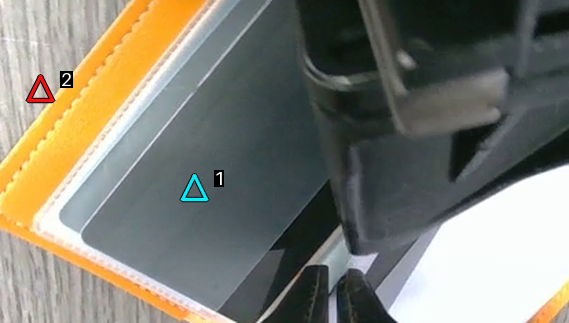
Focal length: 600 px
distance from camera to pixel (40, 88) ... 5 inches
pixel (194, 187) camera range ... 6 inches
